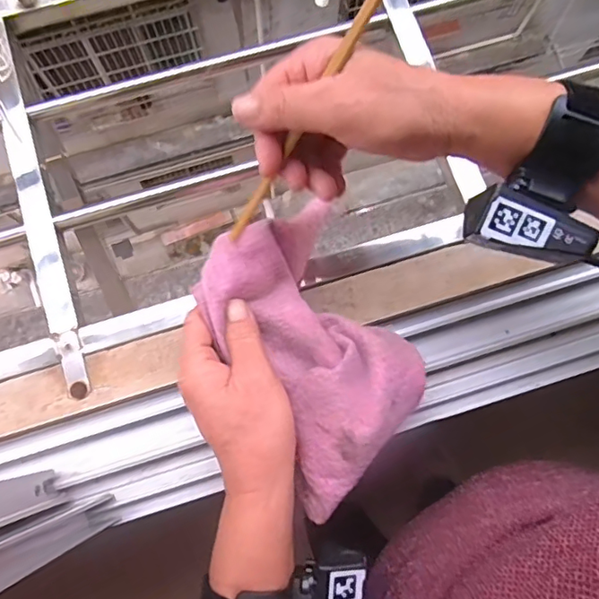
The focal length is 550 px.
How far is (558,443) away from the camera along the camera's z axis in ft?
5.384

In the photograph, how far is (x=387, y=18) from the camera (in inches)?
20.25

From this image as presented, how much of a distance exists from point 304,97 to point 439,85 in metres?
0.071

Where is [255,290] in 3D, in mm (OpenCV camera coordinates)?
(-31, -7, 382)

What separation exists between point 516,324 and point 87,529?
1.185ft

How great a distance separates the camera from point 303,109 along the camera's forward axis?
28.9cm

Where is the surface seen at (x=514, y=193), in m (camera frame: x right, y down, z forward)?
(0.118, -0.058, 0.301)

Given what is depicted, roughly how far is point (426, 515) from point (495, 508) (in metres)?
0.072

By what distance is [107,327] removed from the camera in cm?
44.7

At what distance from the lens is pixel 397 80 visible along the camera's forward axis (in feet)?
0.924

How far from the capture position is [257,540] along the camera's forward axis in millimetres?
320

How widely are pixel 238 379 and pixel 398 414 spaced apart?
110mm

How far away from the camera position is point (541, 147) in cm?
29.4

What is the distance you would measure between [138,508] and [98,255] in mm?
329

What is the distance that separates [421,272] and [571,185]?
0.174 metres

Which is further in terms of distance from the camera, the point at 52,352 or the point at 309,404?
the point at 52,352

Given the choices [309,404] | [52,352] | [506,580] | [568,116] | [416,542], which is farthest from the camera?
[52,352]

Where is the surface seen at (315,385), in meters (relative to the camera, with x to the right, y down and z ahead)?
(0.010, 0.055, 0.354)

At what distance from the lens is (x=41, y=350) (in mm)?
437

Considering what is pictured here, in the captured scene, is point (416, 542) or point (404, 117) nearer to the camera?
point (404, 117)

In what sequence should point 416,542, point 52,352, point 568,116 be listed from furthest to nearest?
point 52,352
point 416,542
point 568,116

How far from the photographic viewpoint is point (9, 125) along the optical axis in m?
0.482

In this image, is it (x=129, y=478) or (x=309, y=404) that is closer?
(x=309, y=404)
